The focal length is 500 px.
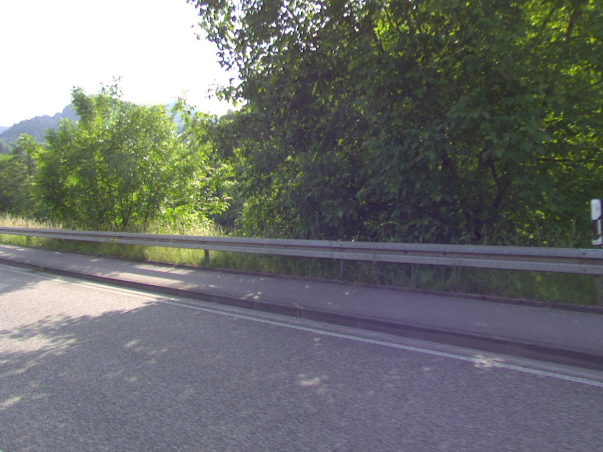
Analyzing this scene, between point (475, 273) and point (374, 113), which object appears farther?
point (374, 113)

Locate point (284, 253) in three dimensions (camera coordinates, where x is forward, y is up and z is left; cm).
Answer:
(963, -50, 31)

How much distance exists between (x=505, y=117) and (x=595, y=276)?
8.65ft

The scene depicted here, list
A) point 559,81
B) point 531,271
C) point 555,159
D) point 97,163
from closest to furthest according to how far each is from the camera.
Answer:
point 531,271 → point 559,81 → point 555,159 → point 97,163

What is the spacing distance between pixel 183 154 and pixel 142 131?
2.68 m

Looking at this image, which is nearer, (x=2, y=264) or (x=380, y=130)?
(x=380, y=130)

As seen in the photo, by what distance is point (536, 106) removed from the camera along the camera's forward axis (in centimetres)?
724

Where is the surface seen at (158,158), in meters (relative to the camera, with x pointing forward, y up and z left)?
(17.71, 2.33, 5.05)

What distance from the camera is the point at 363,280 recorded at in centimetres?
842

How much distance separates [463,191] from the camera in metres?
8.70

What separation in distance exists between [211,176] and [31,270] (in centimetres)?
642

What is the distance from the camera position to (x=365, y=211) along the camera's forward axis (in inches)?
405

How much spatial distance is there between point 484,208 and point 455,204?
55 cm

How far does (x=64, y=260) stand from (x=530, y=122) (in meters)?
13.2

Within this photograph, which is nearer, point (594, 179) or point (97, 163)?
point (594, 179)

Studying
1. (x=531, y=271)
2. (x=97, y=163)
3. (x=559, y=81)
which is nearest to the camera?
(x=531, y=271)

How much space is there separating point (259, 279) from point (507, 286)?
4683mm

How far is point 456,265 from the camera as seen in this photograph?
7.25 meters

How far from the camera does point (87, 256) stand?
15205 mm

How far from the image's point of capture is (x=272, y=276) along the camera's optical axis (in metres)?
9.80

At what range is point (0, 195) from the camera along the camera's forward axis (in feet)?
257

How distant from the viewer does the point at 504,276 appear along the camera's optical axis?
706 centimetres

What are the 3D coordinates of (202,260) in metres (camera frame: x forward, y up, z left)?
(11.56, -0.76, 2.25)
